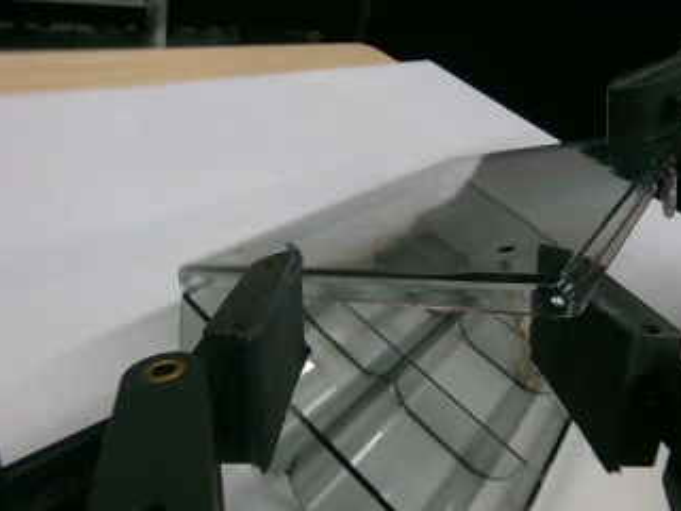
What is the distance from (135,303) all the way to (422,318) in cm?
13.6

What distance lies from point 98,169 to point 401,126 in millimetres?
248

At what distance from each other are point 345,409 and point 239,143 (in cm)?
20.0

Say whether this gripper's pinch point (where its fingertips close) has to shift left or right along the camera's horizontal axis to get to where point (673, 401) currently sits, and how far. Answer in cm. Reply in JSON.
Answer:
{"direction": "right", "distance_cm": 2.9}

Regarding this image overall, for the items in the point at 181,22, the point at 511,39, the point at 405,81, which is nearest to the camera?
the point at 405,81

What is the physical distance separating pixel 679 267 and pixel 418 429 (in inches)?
12.61

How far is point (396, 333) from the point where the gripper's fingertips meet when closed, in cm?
12.2

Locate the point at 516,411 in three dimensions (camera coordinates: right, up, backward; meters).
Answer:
(0.084, -0.075, -0.213)

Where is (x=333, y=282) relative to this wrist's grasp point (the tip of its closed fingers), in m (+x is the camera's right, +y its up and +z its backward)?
(-0.021, 0.001, -0.001)

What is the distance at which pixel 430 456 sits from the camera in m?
0.18

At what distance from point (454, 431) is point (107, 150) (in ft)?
0.79

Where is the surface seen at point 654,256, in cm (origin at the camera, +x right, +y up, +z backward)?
(26.7, -0.1, -37.0)

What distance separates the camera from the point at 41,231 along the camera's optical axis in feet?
0.72

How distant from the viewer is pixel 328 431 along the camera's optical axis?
182 millimetres

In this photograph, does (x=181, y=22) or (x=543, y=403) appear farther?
(x=181, y=22)

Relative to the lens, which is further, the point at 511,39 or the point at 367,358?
the point at 511,39

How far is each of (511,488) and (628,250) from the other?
0.875ft

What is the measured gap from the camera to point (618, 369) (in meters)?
0.07

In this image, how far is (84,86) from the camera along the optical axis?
35.6 centimetres

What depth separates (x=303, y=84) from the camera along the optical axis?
419 millimetres

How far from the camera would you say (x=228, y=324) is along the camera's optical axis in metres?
0.07

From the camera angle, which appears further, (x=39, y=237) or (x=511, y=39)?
(x=511, y=39)

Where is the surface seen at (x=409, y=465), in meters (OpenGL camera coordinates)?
(0.028, -0.083, -0.181)

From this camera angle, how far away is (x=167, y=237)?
23.6cm

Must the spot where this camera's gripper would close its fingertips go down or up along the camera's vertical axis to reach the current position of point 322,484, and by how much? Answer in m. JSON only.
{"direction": "down", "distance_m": 0.075}

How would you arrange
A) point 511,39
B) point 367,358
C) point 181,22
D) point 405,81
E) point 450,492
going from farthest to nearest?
point 181,22 > point 511,39 > point 405,81 > point 367,358 > point 450,492

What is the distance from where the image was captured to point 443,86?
52.4 cm
